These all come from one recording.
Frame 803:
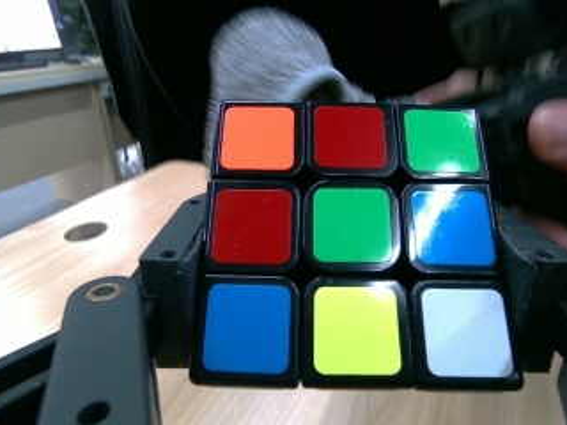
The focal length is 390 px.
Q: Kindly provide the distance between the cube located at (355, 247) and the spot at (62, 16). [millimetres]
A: Best guess: 2243 millimeters.
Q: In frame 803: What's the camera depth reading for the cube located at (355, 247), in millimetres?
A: It's 81 millimeters away.
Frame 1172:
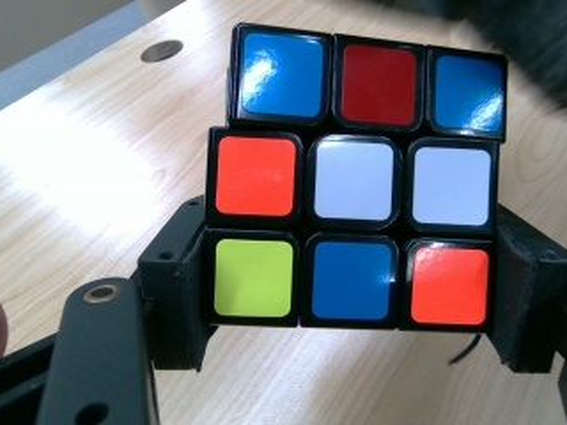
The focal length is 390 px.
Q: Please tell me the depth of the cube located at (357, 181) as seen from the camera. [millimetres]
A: About 82 millimeters.
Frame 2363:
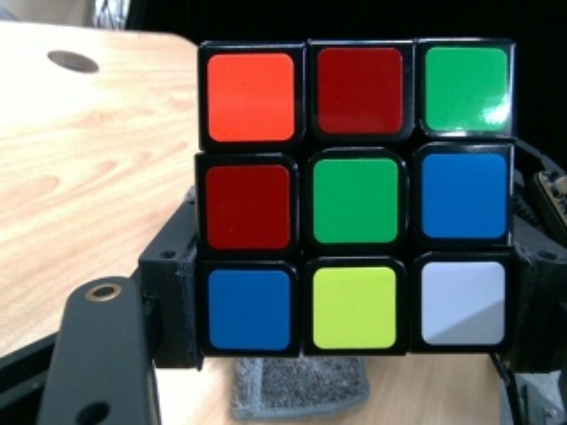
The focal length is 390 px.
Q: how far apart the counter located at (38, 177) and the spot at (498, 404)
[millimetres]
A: I get 374 millimeters.
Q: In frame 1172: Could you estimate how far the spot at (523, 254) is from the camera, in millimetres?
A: About 73 millimeters from the camera.
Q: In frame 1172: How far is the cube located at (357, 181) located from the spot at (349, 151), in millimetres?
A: 7 millimeters or so.
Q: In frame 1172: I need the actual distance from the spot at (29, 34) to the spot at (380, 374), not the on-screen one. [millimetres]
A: About 1609 millimeters apart.
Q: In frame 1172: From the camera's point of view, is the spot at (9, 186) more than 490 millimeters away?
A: no
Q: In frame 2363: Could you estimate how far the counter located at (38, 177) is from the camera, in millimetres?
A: It's 268 millimeters away.
